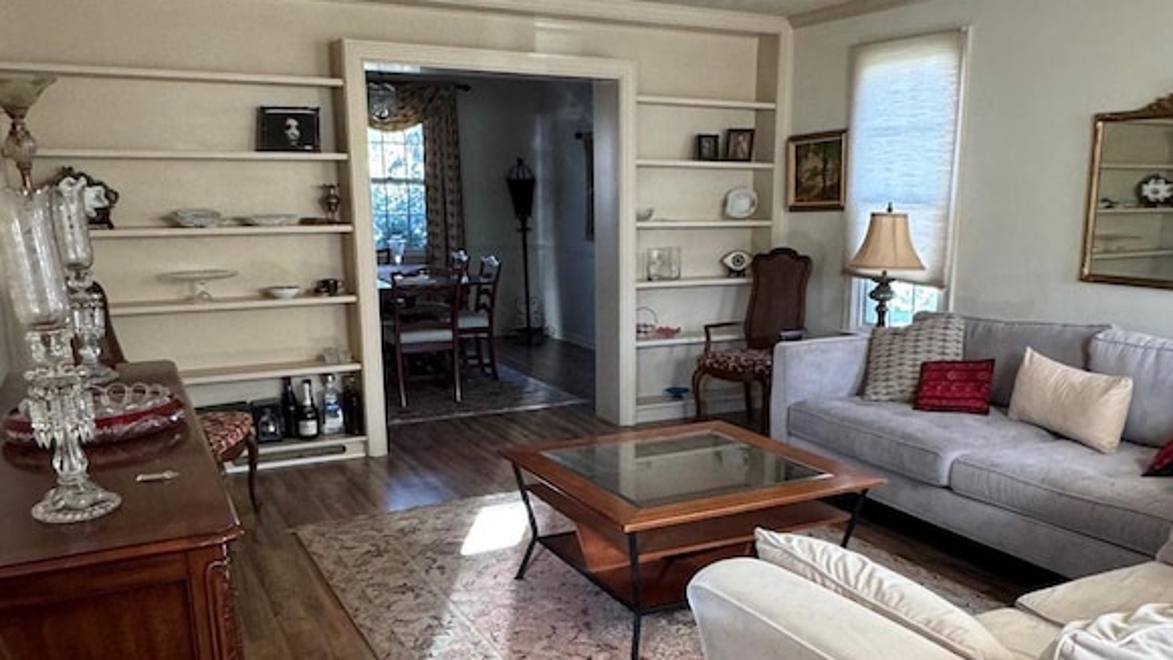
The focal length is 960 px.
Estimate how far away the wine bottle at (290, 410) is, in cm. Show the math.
Edge pixels: (287, 376), (291, 438)
True size ≈ 34.5 cm
Size in pixels = √((291 - 287)² + (438 - 376)²) = 62 px
Depth = focal length × true size / size in pixels = 960 × 34.5 / 62 = 534.2 cm
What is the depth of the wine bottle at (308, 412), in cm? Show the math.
Edge pixels: (305, 377), (309, 440)
True size ≈ 34.7 cm
Size in pixels = √((309 - 305)² + (440 - 377)²) = 63 px
Depth = focal length × true size / size in pixels = 960 × 34.7 / 63 = 528.8 cm
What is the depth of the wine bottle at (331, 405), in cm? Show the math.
Edge pixels: (330, 373), (334, 435)
True size ≈ 34.6 cm
Size in pixels = √((334 - 330)² + (435 - 373)²) = 62 px
Depth = focal length × true size / size in pixels = 960 × 34.6 / 62 = 535.7 cm
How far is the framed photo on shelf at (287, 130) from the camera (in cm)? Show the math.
Edge pixels: (255, 130), (320, 130)
True size ≈ 34.6 cm
Size in pixels = 320 - 255 = 65 px
Depth = focal length × true size / size in pixels = 960 × 34.6 / 65 = 511.0 cm
